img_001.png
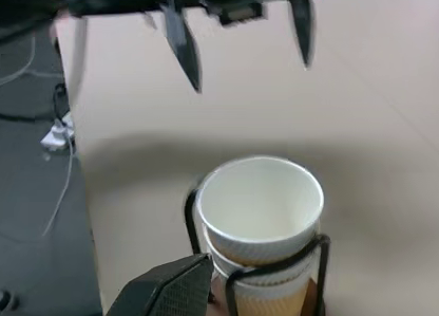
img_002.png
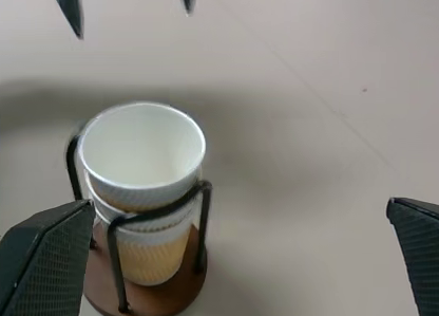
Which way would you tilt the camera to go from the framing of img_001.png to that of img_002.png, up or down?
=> Down.
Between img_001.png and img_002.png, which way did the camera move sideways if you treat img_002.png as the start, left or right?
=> Left.
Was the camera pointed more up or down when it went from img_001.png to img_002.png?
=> Down.
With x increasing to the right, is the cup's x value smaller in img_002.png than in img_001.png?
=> Yes.
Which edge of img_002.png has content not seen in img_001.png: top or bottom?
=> Bottom.
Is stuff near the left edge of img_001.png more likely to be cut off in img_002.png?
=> Yes.
